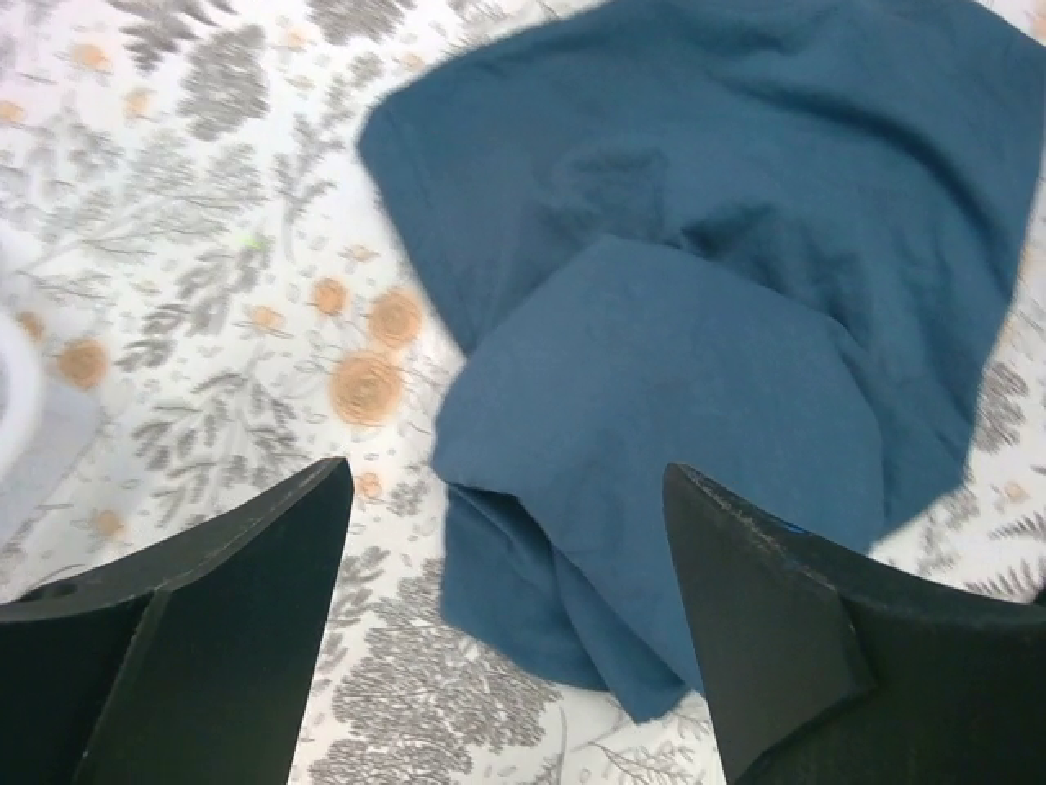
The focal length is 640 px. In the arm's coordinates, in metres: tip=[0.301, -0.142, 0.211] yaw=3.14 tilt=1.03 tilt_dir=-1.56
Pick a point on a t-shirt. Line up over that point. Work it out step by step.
T-shirt: pixel (713, 233)
Spot straight below the gripper: (513, 486)
Error right in the picture ≈ 0.095 m
Error up in the picture ≈ 0.121 m
Picture right, in the arm's axes = (cos(yaw), sin(yaw)) = (cos(3.14), sin(3.14)) = (-1.000, 0.002)
Picture up, in the arm's axes = (-sin(yaw), cos(yaw)) = (-0.002, -1.000)
Move = error right * picture right + error up * picture up = 0.095 * (-1.000, 0.002) + 0.121 * (-0.002, -1.000) = (-0.095, -0.121) m
Goal = tip + move = (0.301, -0.142) + (-0.095, -0.121) = (0.206, -0.263) m
Length of the move = sqrt((-0.095)^2 + (-0.121)^2) = 0.154 m
Already lined up (within 0.02 m)? 0.154 >= 0.02, so no
